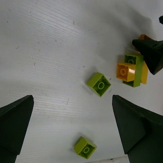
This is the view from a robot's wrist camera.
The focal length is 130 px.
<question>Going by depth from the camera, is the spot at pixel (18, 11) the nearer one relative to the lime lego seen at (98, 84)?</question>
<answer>Yes.</answer>
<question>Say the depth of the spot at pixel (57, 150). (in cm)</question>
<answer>It's about 26.0 cm away.</answer>
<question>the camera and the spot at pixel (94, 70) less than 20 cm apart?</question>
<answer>No.</answer>
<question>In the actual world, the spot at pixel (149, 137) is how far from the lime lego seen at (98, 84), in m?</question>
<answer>The distance is about 0.164 m.</answer>
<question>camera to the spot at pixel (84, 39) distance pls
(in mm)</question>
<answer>224 mm or so.</answer>
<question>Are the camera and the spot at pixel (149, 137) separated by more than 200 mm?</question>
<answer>No.</answer>
